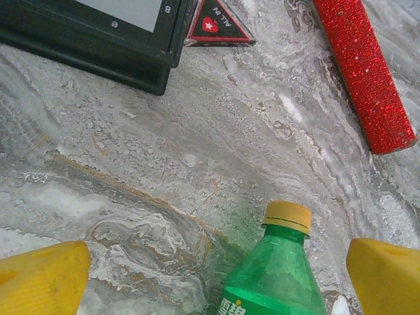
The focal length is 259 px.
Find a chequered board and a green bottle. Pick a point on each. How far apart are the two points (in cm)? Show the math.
Chequered board: at (92, 39), depth ≈ 14.5 cm
Green bottle: at (276, 276), depth ≈ 14.4 cm
Offset across the image ≈ 16.9 cm
Depth offset = 14.5 − 14.4 = 0.1 cm
Distance = √(offset across the image² + depth offset²) = √(16.9² + 0.1²) = 16.9 cm
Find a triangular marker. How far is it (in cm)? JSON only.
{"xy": [217, 27], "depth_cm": 21.8}
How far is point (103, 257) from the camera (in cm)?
15.5
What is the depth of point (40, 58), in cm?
16.4
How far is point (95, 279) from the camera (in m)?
0.151
